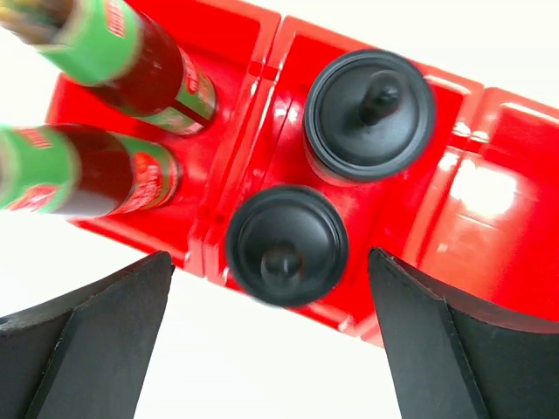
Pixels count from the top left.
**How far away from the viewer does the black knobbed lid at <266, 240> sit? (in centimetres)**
Approx. 16.6 centimetres.

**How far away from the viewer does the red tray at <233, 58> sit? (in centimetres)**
Approx. 26.4 centimetres.

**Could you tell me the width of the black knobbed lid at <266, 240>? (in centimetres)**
Approx. 5.9 centimetres.

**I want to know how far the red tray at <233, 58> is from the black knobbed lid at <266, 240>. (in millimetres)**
Approx. 166 millimetres.

